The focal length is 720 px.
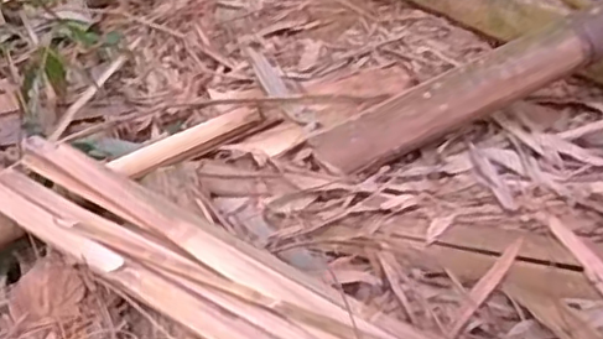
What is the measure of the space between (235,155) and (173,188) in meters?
0.158

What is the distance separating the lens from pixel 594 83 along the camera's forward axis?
1.313 metres

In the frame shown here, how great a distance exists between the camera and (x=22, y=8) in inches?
69.91

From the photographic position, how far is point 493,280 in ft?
3.170

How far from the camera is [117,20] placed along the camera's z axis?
1.714 meters

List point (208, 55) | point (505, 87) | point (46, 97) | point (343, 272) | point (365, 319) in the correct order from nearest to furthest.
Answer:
point (365, 319)
point (343, 272)
point (505, 87)
point (46, 97)
point (208, 55)

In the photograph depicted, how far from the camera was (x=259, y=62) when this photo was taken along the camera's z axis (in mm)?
1386

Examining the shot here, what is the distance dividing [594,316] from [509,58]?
0.409 meters

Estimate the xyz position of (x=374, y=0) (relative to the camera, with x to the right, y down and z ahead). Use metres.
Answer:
(0.160, -0.378, 1.631)

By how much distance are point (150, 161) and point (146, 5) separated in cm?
88.7

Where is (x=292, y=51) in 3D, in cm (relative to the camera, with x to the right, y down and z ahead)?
(-2.0, -24.6, 150.4)

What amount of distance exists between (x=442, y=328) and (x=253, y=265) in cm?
25.1

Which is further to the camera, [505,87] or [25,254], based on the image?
[505,87]

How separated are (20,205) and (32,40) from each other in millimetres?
902

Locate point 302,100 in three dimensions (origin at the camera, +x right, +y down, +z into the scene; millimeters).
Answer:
(0, -126, 1326)

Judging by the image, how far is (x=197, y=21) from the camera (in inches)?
64.10

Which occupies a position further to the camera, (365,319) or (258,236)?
(258,236)

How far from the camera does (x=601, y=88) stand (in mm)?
1309

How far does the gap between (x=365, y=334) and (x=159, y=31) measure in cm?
100.0

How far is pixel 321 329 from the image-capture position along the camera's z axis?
0.816 m

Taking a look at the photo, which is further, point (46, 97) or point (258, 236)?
point (46, 97)

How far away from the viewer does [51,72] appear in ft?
4.270

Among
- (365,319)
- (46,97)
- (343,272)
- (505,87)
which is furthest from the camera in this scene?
(46,97)
